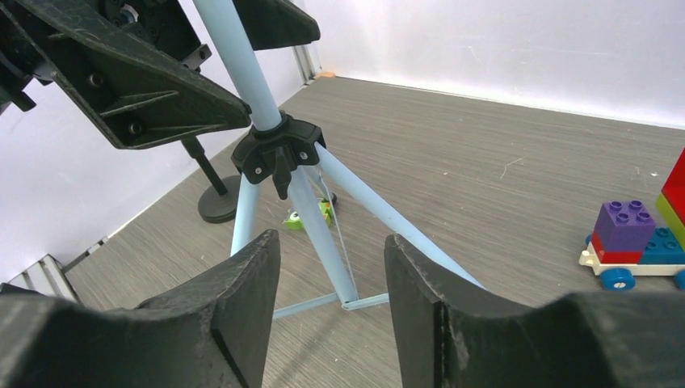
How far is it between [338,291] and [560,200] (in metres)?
0.318

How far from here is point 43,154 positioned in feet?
1.976

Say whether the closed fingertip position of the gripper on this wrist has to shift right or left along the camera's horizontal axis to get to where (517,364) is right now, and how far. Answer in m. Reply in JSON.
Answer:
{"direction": "right", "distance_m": 0.028}

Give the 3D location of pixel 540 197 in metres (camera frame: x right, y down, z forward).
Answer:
(0.271, -0.001, 0.466)

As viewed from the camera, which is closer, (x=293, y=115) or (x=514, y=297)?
(x=514, y=297)

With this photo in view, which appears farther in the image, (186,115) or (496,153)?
(496,153)

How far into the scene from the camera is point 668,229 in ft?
1.117

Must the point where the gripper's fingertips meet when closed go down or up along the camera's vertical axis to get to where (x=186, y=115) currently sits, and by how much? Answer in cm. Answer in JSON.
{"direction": "up", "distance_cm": 6.2}

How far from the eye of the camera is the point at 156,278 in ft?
1.781

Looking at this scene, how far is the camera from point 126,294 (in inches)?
21.07

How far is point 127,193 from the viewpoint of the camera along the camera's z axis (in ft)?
2.380

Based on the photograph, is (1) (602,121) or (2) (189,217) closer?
(1) (602,121)

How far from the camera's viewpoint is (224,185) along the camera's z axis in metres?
0.643

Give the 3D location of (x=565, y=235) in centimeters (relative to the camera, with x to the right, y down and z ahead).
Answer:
(27.4, 4.5, 41.7)

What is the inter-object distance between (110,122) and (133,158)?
2.000 ft

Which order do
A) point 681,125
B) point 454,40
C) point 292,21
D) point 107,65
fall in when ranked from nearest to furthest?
point 107,65 < point 292,21 < point 681,125 < point 454,40

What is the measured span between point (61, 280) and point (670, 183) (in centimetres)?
85.6

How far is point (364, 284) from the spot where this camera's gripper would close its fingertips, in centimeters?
30.8

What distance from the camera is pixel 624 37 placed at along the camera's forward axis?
0.482m

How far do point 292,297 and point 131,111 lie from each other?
0.323 m

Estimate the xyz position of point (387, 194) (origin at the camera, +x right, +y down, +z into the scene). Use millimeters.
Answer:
(76, -6, 546)

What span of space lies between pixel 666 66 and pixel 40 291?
101.9 centimetres

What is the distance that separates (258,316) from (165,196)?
0.673 meters

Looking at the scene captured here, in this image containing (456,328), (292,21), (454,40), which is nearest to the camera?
(456,328)

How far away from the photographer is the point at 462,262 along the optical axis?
42.8cm

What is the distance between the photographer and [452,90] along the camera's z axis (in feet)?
2.313

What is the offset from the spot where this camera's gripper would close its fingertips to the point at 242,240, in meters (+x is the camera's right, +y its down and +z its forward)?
(-0.065, 0.012, 0.100)
